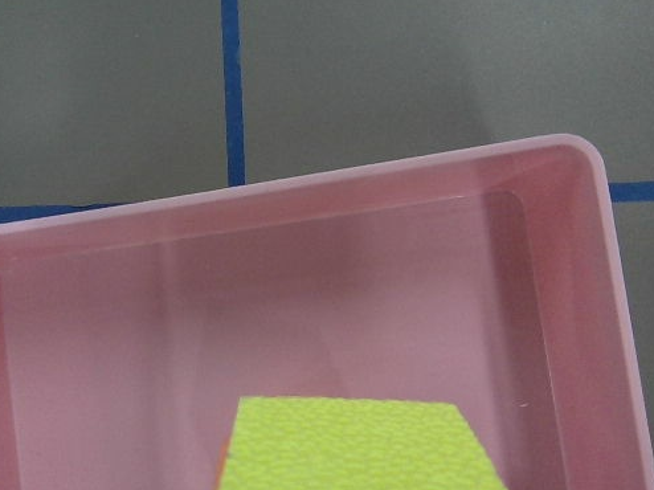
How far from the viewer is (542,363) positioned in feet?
1.052

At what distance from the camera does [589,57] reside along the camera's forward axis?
317 mm

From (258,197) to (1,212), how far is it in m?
0.206

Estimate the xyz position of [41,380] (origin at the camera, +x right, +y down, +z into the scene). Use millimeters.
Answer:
(-168, 80, 356)

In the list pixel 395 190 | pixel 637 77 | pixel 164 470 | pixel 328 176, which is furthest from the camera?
pixel 164 470

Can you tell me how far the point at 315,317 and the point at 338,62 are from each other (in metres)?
0.141

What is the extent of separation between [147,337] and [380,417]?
0.228 m

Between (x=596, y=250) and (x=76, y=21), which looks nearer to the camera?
(x=596, y=250)

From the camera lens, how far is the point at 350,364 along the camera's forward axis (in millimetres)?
332

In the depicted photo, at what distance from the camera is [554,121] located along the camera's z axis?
320 mm

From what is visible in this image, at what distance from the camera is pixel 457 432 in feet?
0.474

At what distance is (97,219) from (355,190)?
109mm

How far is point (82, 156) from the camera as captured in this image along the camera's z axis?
0.356m

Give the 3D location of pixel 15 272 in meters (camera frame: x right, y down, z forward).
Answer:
(-0.186, 0.016, 0.357)

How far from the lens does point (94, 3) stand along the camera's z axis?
1.160 feet

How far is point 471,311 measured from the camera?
32.4 centimetres

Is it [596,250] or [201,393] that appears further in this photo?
[201,393]

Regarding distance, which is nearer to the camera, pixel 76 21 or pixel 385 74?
pixel 385 74

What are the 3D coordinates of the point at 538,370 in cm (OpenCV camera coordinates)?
(10.8, 6.4, 32.1)

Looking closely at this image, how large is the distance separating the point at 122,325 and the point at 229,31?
180 mm

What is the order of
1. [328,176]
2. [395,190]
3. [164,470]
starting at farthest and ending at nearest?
1. [164,470]
2. [395,190]
3. [328,176]

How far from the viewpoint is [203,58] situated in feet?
1.133

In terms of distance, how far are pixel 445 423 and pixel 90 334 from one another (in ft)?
0.859
